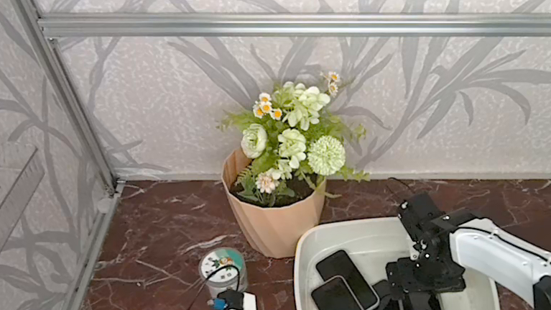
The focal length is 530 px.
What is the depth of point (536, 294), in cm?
58.3
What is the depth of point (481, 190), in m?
1.216
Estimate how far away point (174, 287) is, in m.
1.048
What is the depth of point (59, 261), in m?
1.075
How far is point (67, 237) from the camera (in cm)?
111.1
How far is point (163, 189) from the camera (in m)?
1.219
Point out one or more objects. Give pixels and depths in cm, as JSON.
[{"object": "beige flower pot", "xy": [284, 230], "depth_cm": 98.8}, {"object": "dark phone back of box", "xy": [339, 263], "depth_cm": 107.4}]
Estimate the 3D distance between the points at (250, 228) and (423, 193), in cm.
33.8
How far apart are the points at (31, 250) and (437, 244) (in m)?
0.748
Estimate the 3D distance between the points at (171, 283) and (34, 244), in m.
0.258
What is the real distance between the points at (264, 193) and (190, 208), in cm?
28.2
